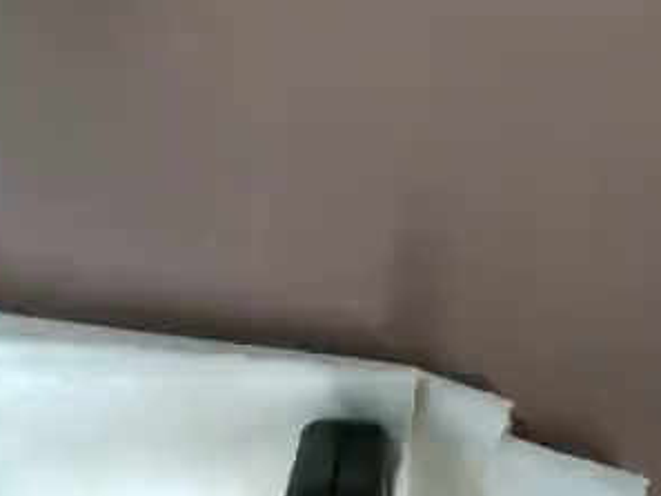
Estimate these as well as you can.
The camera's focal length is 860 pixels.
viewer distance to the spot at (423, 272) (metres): 0.16
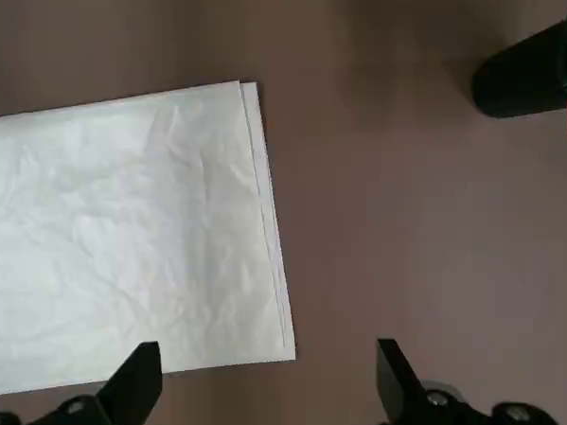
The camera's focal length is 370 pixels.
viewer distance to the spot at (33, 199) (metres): 0.60
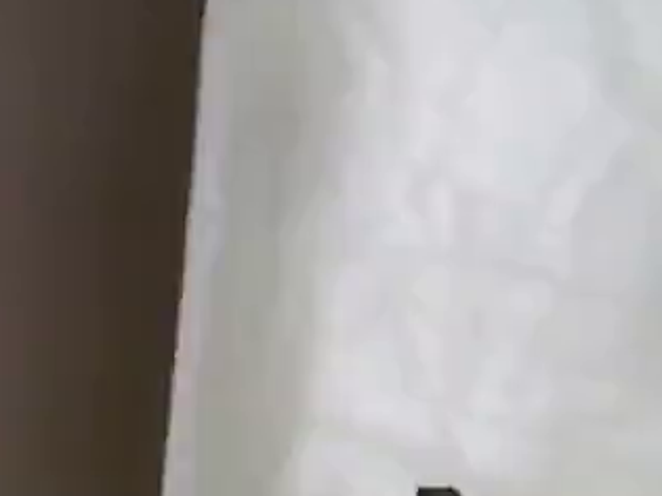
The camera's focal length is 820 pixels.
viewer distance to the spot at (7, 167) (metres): 0.38
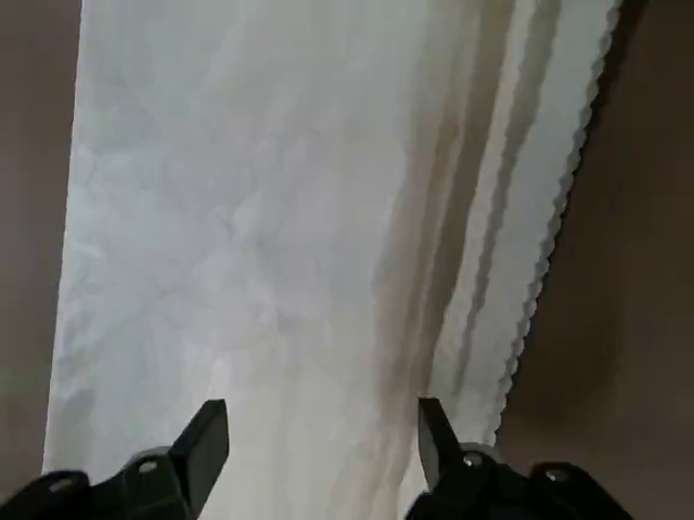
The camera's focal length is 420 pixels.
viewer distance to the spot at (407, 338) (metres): 0.17
